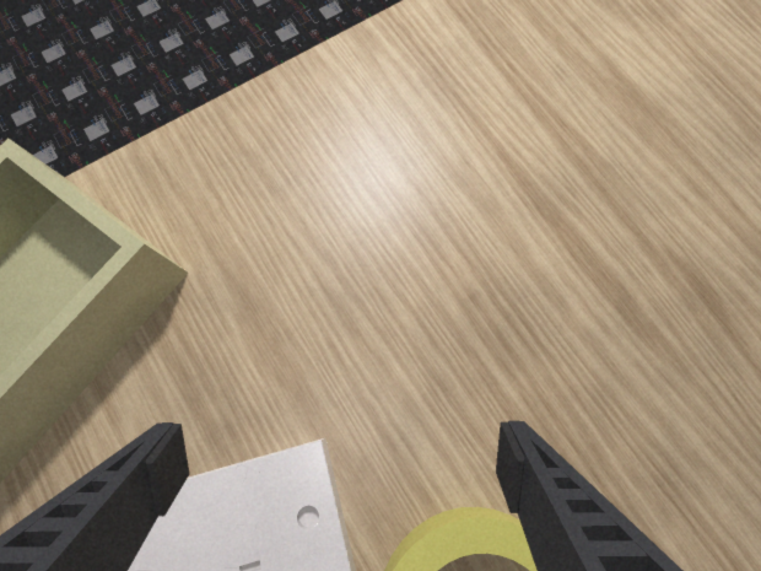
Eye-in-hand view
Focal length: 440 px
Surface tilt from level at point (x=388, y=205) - 0 degrees
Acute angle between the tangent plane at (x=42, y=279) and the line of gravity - 90 degrees
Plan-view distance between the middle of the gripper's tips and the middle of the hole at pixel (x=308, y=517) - 5.5 centimeters
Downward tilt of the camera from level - 75 degrees
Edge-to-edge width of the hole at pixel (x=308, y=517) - 1.2 centimeters
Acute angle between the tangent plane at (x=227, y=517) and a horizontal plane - 0 degrees
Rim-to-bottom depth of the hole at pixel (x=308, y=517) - 0.5 centimeters
